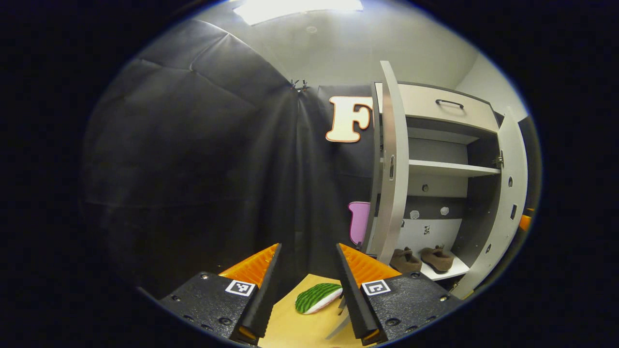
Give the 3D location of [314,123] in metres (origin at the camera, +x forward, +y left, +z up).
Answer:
(0.800, -0.027, 0.327)

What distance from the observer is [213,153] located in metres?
0.31

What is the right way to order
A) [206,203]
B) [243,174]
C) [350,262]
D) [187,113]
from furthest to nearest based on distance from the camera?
[243,174] > [206,203] > [187,113] > [350,262]

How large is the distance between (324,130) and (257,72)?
478mm

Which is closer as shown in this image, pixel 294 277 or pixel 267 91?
pixel 267 91

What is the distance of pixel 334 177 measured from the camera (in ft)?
2.49

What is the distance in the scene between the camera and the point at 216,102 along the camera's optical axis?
0.933ft

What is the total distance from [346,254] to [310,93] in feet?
3.14

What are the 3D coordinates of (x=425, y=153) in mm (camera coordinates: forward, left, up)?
(526, -500, 112)

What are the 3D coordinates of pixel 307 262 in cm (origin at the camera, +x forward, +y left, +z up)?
(77.8, 1.3, -57.2)

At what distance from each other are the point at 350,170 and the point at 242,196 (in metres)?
0.52

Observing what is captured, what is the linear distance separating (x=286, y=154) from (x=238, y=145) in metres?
0.30

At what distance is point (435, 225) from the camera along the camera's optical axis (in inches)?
19.48

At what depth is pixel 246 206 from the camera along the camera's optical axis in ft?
1.42

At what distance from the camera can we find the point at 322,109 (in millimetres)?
793

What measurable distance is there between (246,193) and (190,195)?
0.20 meters

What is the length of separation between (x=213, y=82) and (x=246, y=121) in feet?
0.58

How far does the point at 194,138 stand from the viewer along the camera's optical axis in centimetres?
24.7

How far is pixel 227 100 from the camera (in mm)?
315

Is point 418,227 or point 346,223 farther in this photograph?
point 346,223

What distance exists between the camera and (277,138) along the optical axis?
0.60 m

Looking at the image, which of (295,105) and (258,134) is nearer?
(258,134)

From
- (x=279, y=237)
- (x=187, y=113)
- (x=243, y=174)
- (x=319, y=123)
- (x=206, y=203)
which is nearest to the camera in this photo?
(x=187, y=113)
